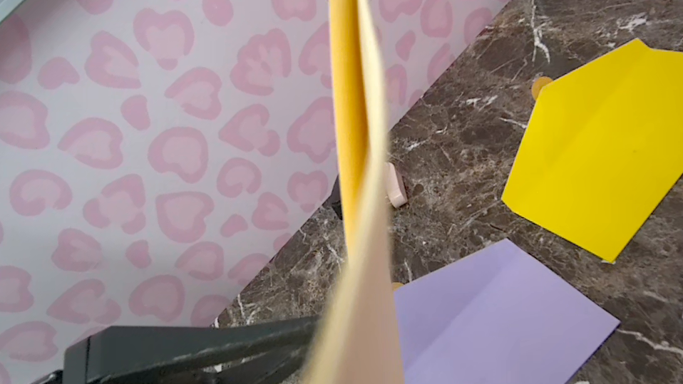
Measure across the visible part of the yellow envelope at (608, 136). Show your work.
Real span ~ 21.4 cm
Edge pixels: (539, 225), (676, 52)
Span in the image = sqrt((676 - 539)**2 + (225 - 52)**2) = 221 px
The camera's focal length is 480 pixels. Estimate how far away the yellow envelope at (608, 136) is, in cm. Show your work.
Depth = focal length * real span / span in the image = 480 * 21.4 / 221 = 46.5 cm
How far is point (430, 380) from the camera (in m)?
0.422
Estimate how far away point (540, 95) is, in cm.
48.1
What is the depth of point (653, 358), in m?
0.336
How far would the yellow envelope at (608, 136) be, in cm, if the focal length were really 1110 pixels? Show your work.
Depth = focal length * real span / span in the image = 1110 * 21.4 / 221 = 107.5 cm
